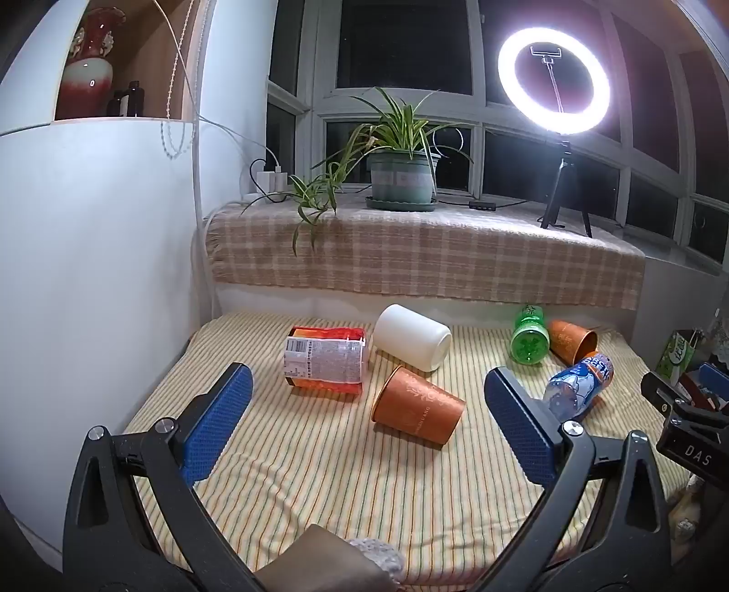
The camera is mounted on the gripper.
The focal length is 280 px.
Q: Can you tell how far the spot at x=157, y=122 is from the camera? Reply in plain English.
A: From the viewpoint of this photo, the spot at x=157, y=122 is 30 cm away.
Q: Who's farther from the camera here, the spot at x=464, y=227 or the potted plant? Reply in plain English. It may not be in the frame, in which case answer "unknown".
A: Of the spot at x=464, y=227 and the potted plant, the camera is farther from the potted plant.
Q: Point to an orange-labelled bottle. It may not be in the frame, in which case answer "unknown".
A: x=326, y=360
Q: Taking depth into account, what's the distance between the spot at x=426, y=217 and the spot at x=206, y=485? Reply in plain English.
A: The distance separating the spot at x=426, y=217 and the spot at x=206, y=485 is roughly 49 cm.
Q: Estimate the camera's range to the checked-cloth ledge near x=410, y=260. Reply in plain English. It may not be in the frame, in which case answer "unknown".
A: The checked-cloth ledge near x=410, y=260 lies at roughly 45 cm from the camera.
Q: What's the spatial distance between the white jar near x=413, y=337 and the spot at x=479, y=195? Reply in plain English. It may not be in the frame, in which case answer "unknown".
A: The real-world distance between the white jar near x=413, y=337 and the spot at x=479, y=195 is approximately 94 cm.
